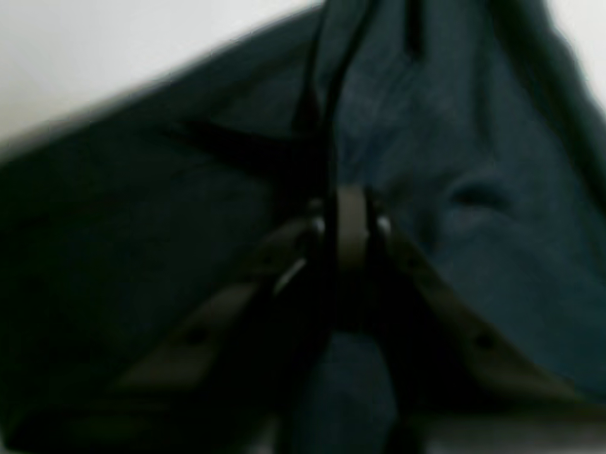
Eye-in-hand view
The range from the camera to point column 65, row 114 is 12.0cm.
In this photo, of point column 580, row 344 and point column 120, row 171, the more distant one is point column 580, row 344.
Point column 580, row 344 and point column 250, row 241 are 18.9cm apart.
